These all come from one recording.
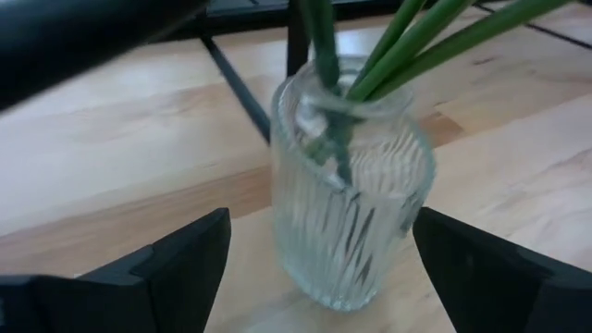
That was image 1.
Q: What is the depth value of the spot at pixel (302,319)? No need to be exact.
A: 12cm
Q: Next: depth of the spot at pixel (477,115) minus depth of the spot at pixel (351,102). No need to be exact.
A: 14cm
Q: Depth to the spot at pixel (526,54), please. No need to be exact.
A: 33cm
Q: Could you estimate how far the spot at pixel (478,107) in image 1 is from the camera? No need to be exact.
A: 24cm
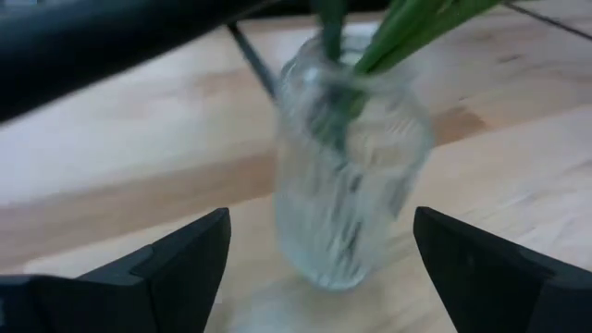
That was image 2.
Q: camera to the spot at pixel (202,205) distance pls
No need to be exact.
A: 15cm
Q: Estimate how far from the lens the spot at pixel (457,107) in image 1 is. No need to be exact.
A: 24cm
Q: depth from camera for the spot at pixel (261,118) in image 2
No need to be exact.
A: 20cm
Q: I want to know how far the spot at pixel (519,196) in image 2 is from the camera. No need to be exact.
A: 17cm
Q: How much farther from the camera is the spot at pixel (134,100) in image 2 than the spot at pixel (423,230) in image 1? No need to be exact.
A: 10cm
